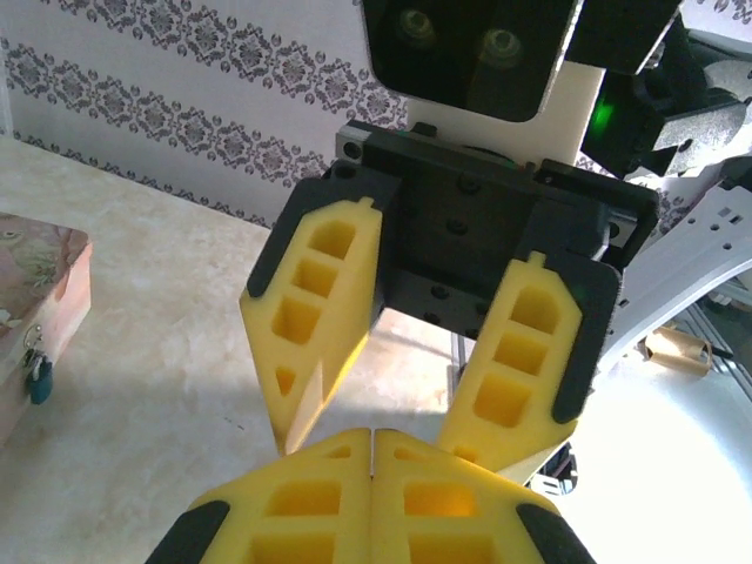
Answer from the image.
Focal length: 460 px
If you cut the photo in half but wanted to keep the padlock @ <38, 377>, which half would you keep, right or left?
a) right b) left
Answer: b)
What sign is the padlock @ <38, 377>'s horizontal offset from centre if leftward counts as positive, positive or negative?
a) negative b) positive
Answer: b)
